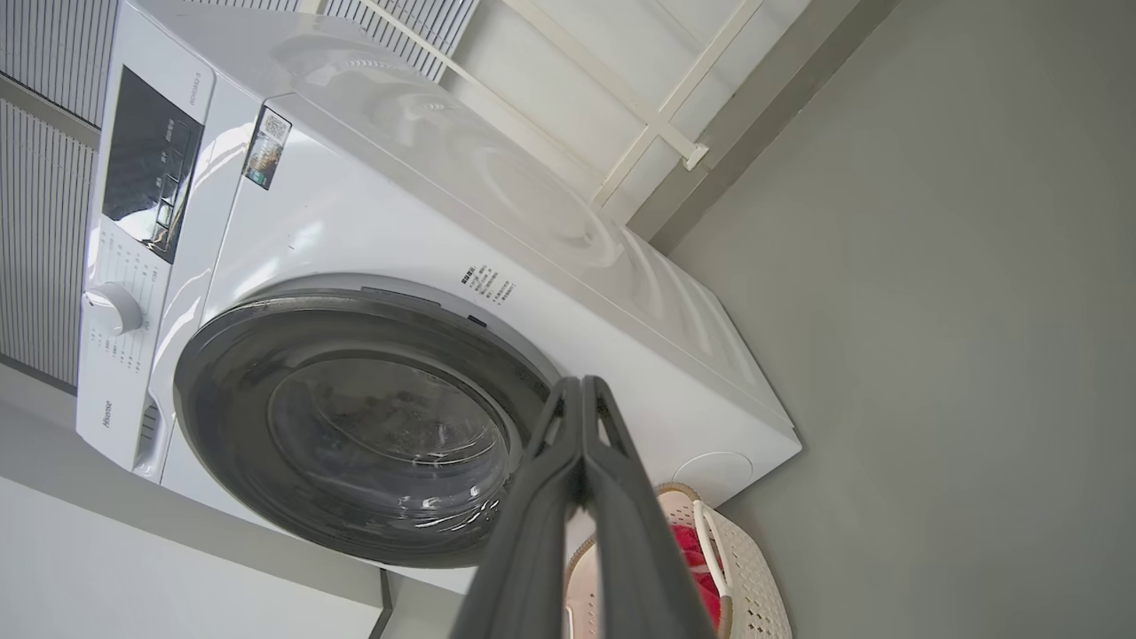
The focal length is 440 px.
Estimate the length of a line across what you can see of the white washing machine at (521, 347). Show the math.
Real size ≈ 79.5 cm
Edges: (94, 201), (798, 442)
Size in the image = √((798 − 94)² + (442 − 201)²) = 744 px
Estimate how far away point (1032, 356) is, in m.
0.406
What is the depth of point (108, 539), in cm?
136.2
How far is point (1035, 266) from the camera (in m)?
0.439
